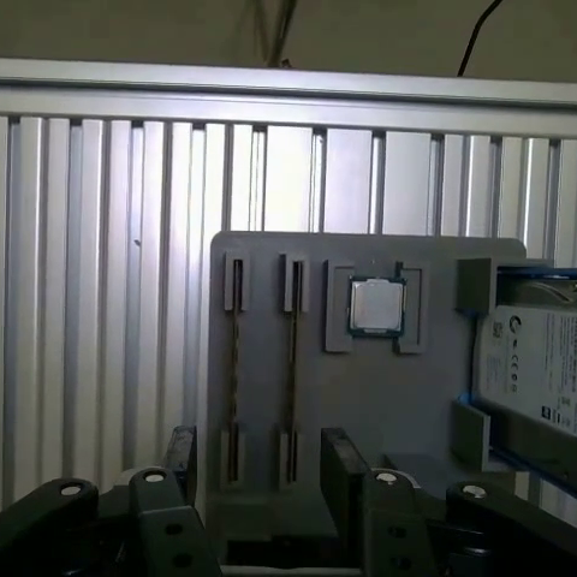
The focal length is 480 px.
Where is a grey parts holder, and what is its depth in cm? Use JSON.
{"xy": [386, 387], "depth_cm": 30.9}
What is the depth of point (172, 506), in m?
0.094
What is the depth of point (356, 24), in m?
0.560
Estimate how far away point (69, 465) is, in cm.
31.3
